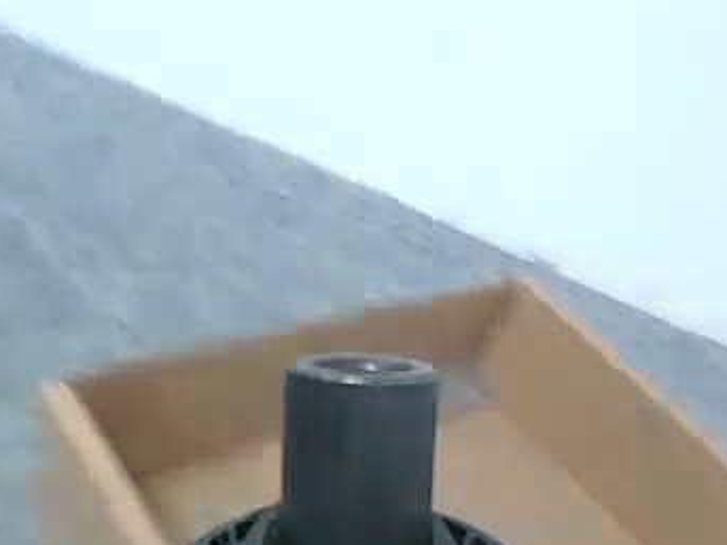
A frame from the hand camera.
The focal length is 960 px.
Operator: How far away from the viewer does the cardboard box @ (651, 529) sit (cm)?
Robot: The range from the camera to the cardboard box @ (651, 529) is 32.5 cm.
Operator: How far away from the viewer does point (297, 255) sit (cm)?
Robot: The range from the camera to point (297, 255) is 45.8 cm.
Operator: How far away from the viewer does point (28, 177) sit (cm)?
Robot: The range from the camera to point (28, 177) is 44.5 cm.
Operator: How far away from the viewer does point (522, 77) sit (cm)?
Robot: The range from the camera to point (522, 77) is 48.1 cm.
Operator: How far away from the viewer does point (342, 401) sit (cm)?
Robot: The range from the camera to point (342, 401) is 11.1 cm.
